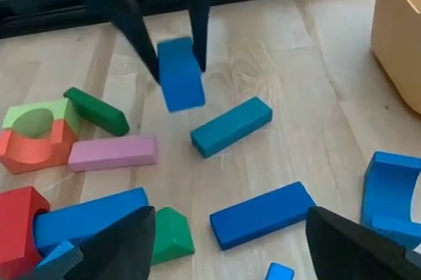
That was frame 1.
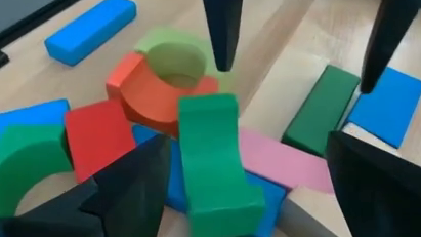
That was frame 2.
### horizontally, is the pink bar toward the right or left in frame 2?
right

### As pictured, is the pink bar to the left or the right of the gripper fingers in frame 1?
left

